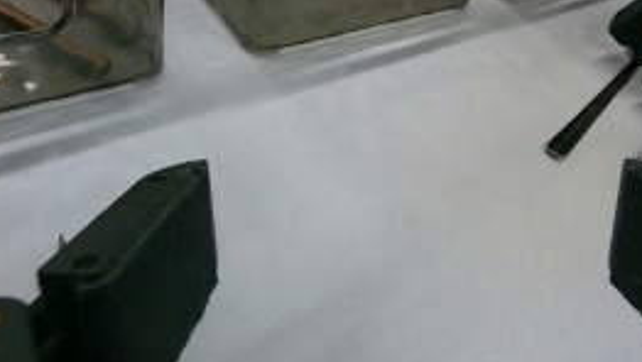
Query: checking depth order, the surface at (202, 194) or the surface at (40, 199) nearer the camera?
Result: surface at (202, 194)
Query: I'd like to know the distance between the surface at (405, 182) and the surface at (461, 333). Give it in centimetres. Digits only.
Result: 6.3
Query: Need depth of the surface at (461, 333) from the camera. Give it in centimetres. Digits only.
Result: 17.3
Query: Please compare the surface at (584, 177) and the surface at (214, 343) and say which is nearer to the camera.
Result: surface at (214, 343)
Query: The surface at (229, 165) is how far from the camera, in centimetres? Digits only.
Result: 19.8
